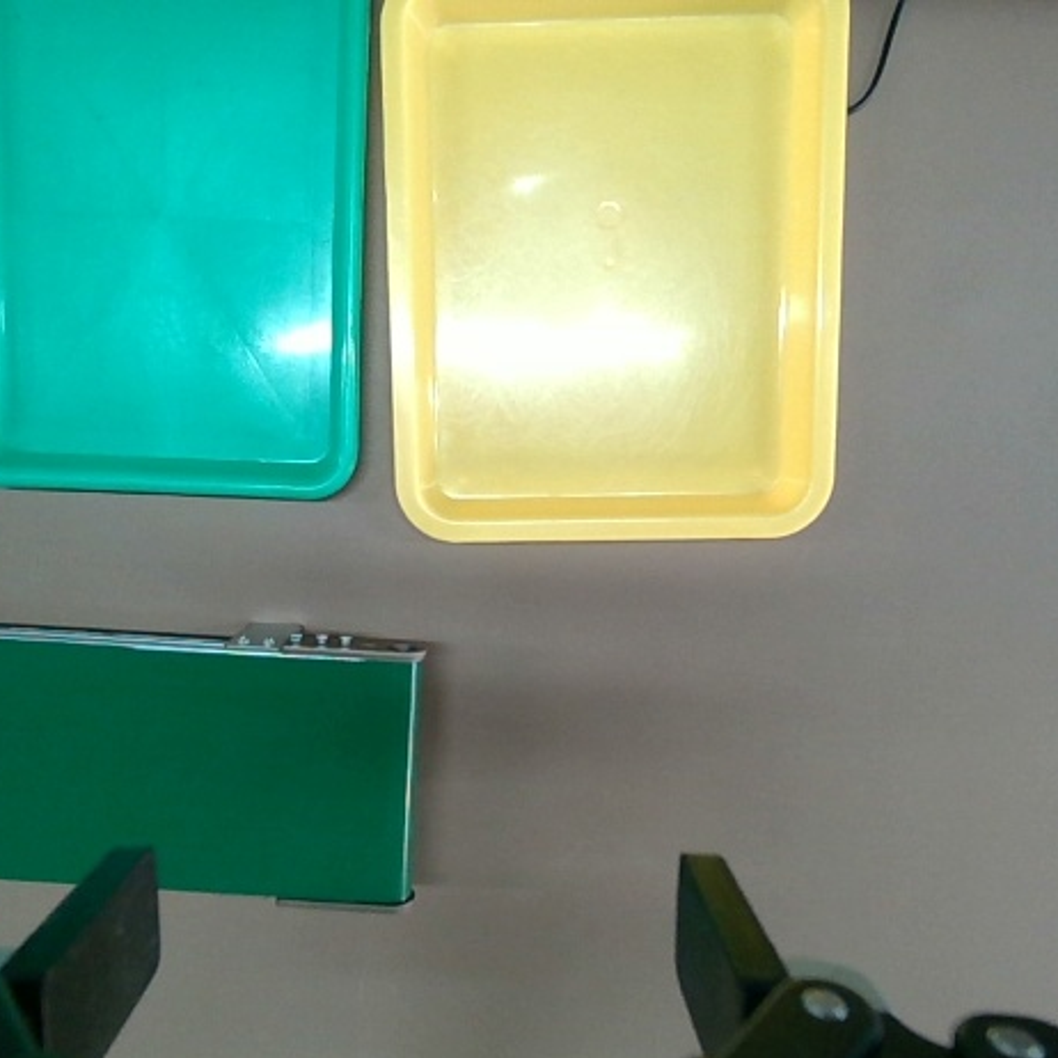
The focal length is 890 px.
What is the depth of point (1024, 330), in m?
0.543
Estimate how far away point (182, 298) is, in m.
0.551
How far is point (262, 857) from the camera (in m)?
0.526
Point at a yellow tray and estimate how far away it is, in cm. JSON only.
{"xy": [619, 170], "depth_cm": 53.6}
